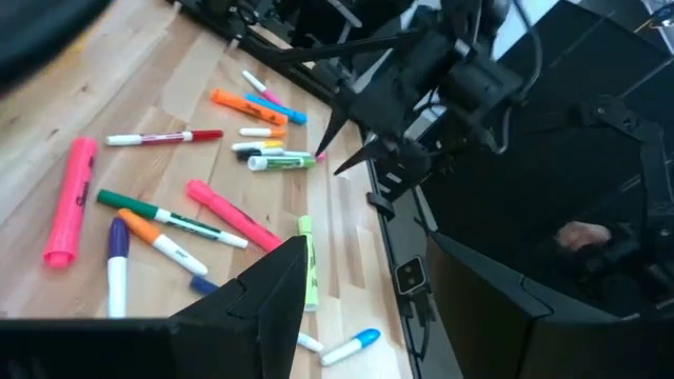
### Find which of pixel (352, 260) and pixel (312, 79) lies farther from the camera.
pixel (312, 79)

### How far does pixel (598, 210) lie from the point of view of this shot?
around 182.4 cm

### Is pixel (546, 203) nearer the camera than pixel (90, 61) is?
no

### Compared with pixel (429, 160), is pixel (479, 56) closer to the camera?
yes

